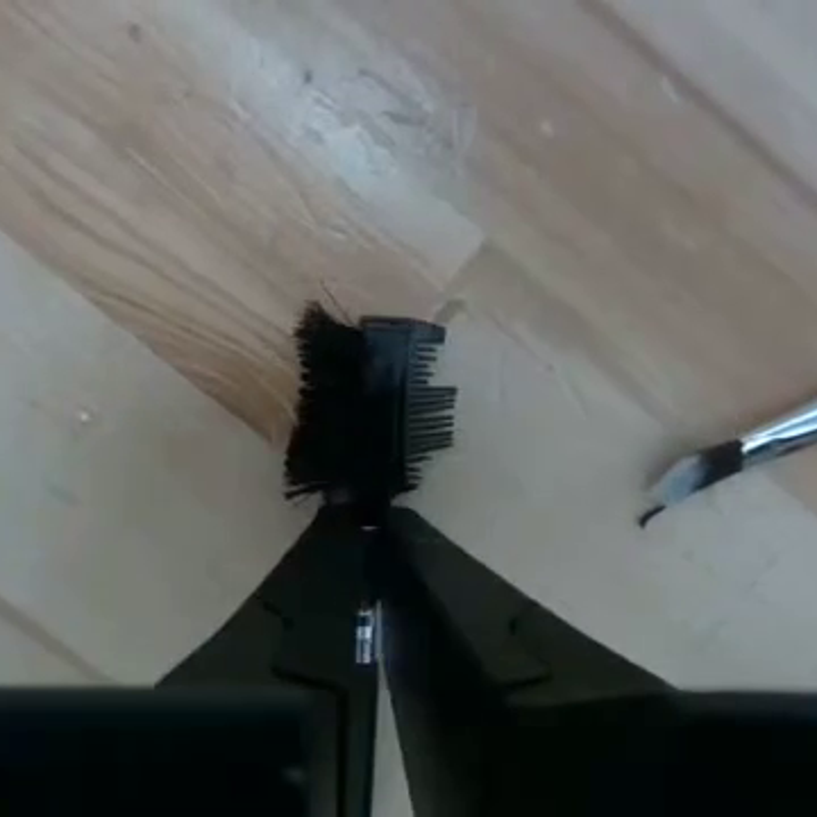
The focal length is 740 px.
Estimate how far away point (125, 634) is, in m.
0.106
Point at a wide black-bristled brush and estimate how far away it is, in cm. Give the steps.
Position in the image: (373, 418)
Edge pixels: (364, 520), (379, 319)
Size in the image = sqrt((379 - 364)^2 + (520 - 319)^2) = 202 px
Physical size: about 2.8 cm
Distance = focal length * physical size / size in the image = 740 * 2.8 / 202 = 10.3 cm
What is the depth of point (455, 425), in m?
0.104
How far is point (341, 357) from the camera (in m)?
0.100
